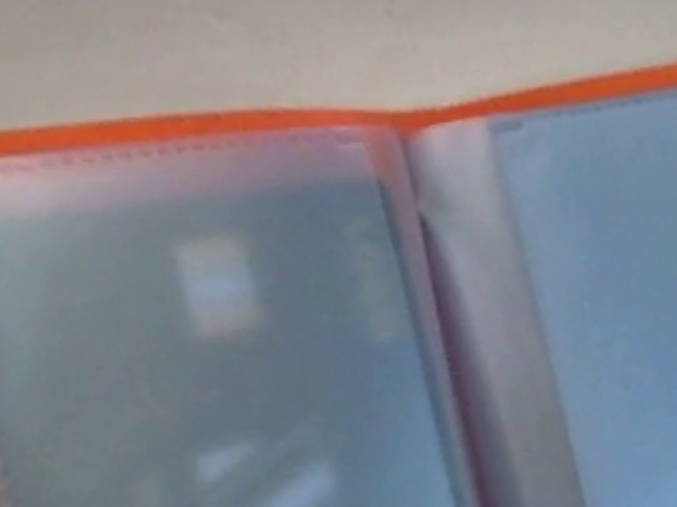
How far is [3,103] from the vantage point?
0.131 m

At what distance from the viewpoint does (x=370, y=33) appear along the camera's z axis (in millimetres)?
143

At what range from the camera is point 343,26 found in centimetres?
14.3

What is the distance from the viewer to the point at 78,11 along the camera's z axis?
135 mm

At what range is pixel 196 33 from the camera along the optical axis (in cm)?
13.8

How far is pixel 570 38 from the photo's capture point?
0.491 feet

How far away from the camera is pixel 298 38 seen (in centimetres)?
14.1

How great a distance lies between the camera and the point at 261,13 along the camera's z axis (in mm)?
140
